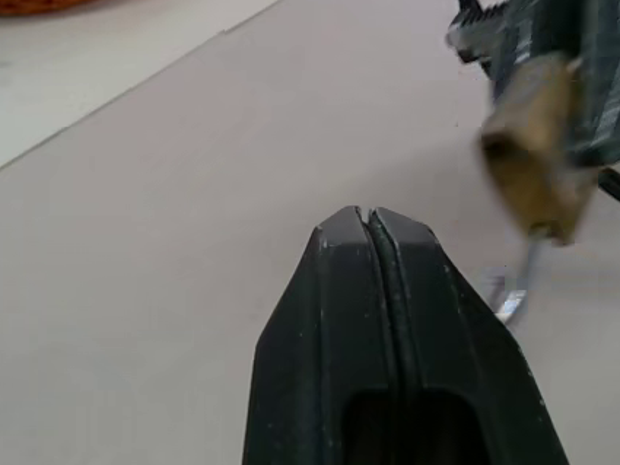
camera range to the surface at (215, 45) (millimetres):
417
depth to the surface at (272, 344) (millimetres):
68
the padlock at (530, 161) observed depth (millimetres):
79
